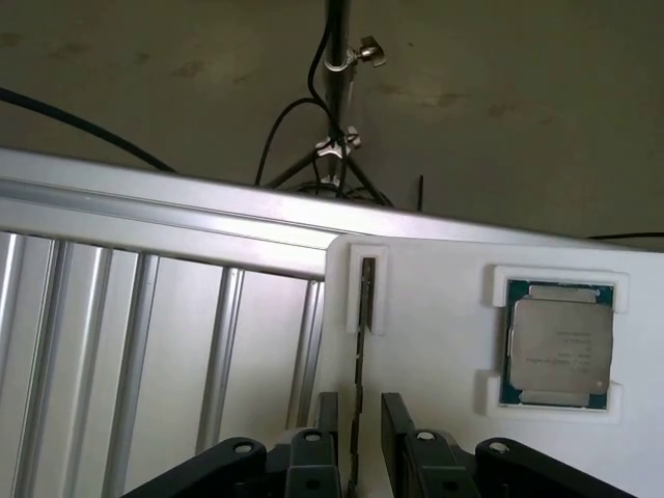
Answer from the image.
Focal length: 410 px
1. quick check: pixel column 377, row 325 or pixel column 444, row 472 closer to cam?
Pixel column 444, row 472.
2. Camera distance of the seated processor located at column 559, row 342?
~16.8 centimeters.
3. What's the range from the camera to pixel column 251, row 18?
~106.4 centimeters.
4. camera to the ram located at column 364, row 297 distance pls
~16.0 centimeters.
